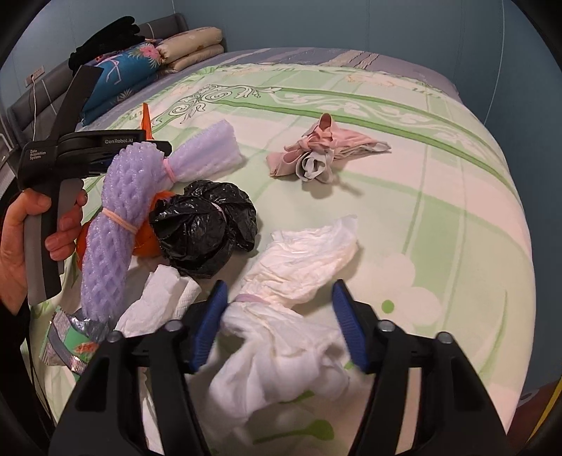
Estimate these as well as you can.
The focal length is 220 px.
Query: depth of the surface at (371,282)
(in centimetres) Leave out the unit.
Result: 12.2
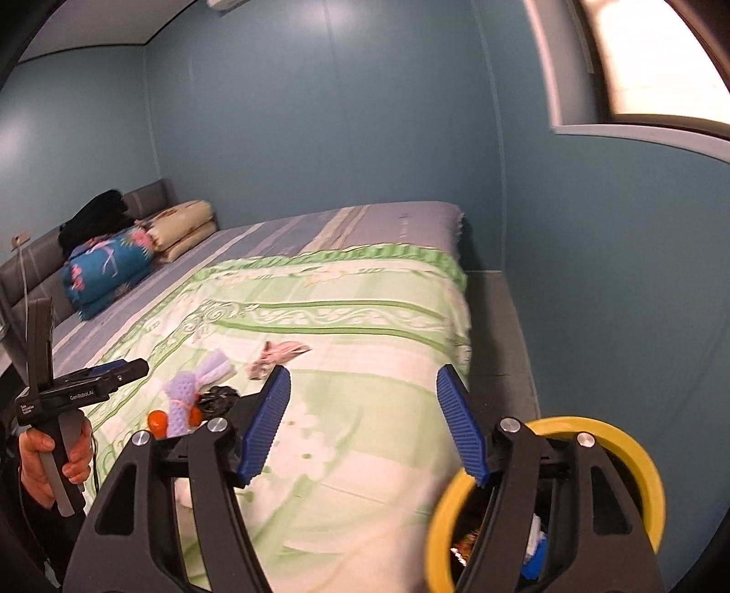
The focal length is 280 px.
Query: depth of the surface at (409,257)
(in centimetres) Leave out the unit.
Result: 79.2
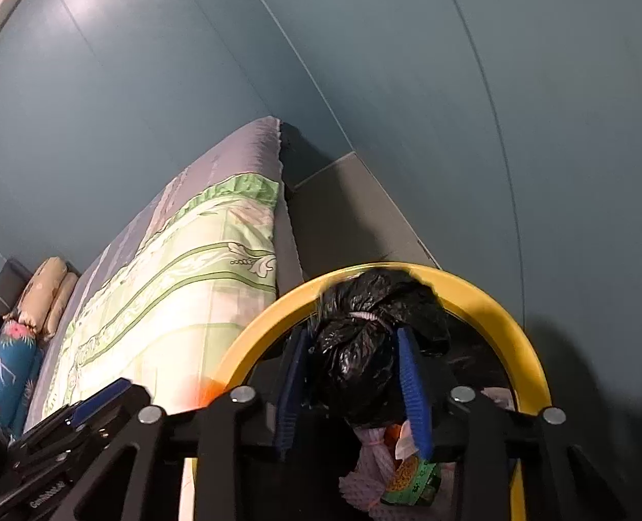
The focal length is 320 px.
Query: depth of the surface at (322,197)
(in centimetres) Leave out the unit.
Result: 154.8
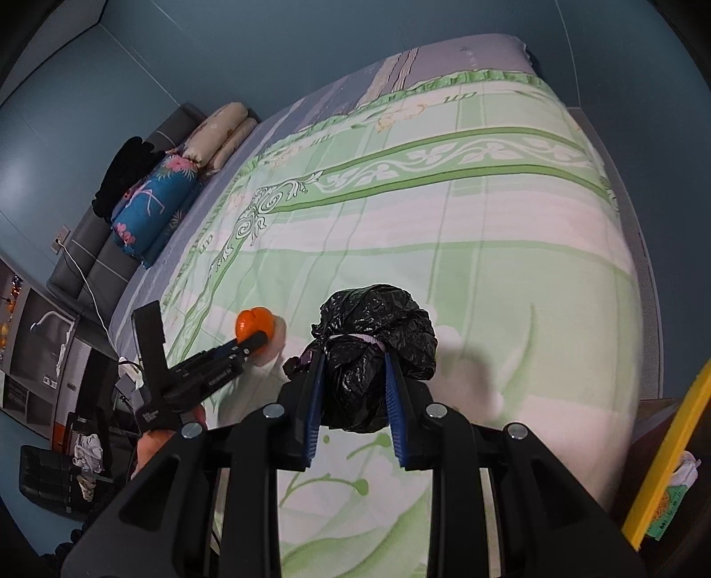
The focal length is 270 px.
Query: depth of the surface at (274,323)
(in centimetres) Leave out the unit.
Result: 33.0
